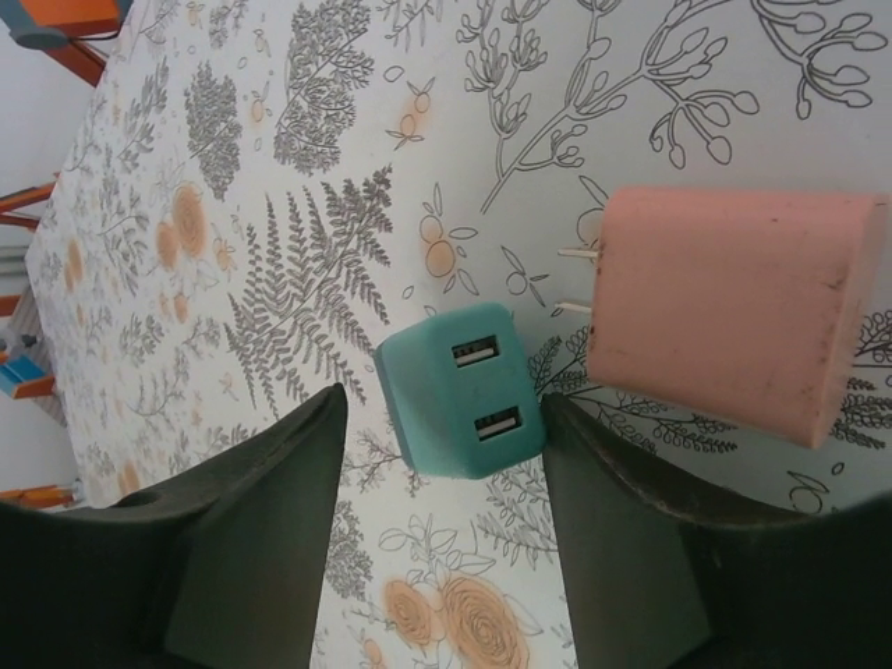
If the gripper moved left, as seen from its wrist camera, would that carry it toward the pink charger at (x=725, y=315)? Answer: no
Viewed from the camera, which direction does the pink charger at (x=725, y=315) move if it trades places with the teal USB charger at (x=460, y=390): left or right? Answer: left
